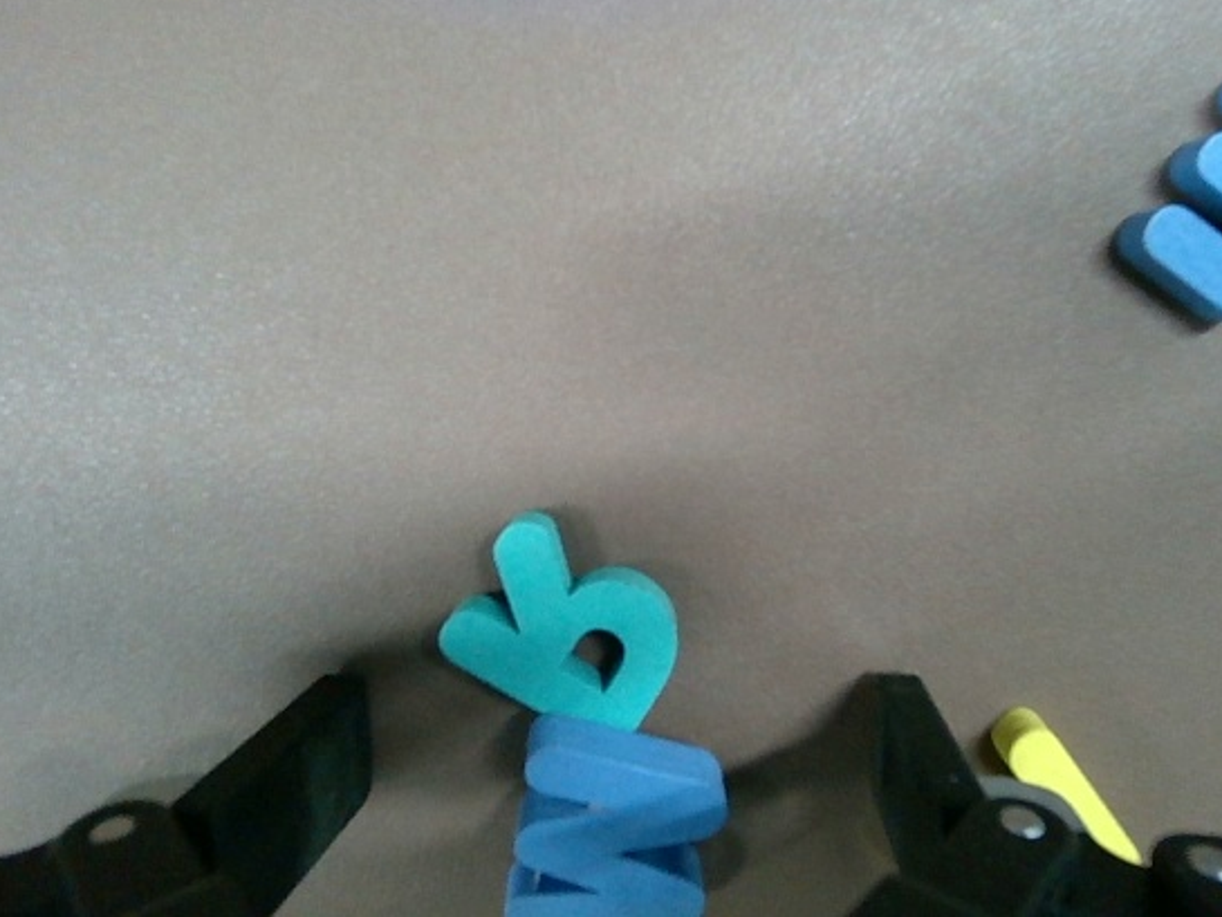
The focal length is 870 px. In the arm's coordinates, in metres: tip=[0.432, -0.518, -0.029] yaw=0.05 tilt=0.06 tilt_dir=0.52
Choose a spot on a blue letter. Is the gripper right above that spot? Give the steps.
Blue letter: pixel (613, 819)
Spot straight below the gripper: (620, 716)
Error right in the image: about 0.000 m
Error up in the image: about -0.001 m
Image right, in the arm's axes = (cos(yaw), sin(yaw)) = (cos(0.05), sin(0.05)) = (0.999, 0.050)
Image up, in the arm's axes = (-sin(yaw), cos(yaw)) = (-0.050, 0.999)
Move = error right * image right + error up * image up = 0.000 * (0.999, 0.050) + (-0.001) * (-0.050, 0.999) = (0.000, -0.001) m
Target = tip + move = (0.432, -0.518) + (0.000, -0.001) = (0.432, -0.519) m
Distance to move = sqrt(0.000^2 + (-0.001)^2) = 0.001 m
Lined up (within 0.02 m)? 0.001 < 0.02, so yes
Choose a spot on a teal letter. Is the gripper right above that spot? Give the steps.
Teal letter: pixel (563, 624)
Spot straight below the gripper: (620, 716)
Error right in the image: about -0.008 m
Error up in the image: about 0.028 m
Image right, in the arm's axes = (cos(yaw), sin(yaw)) = (cos(0.05), sin(0.05)) = (0.999, 0.050)
Image up, in the arm's axes = (-sin(yaw), cos(yaw)) = (-0.050, 0.999)
Move = error right * image right + error up * image up = -0.008 * (0.999, 0.050) + 0.028 * (-0.050, 0.999) = (-0.009, 0.028) m
Target = tip + move = (0.432, -0.518) + (-0.009, 0.028) = (0.423, -0.490) m
Distance to move = sqrt((-0.009)^2 + 0.028^2) = 0.029 m
Lined up (within 0.02 m)? 0.029 >= 0.02, so no
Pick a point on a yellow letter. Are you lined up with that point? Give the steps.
Yellow letter: pixel (1063, 779)
Spot straight below the gripper: (620, 716)
Error right in the image: about 0.071 m
Error up in the image: about 0.000 m
Image right, in the arm's axes = (cos(yaw), sin(yaw)) = (cos(0.05), sin(0.05)) = (0.999, 0.050)
Image up, in the arm's axes = (-sin(yaw), cos(yaw)) = (-0.050, 0.999)
Move = error right * image right + error up * image up = 0.071 * (0.999, 0.050) + 0.000 * (-0.050, 0.999) = (0.071, 0.004) m
Target = tip + move = (0.432, -0.518) + (0.071, 0.004) = (0.503, -0.514) m
Distance to move = sqrt(0.071^2 + 0.004^2) = 0.071 m
Lined up (within 0.02 m)? 0.071 >= 0.02, so no
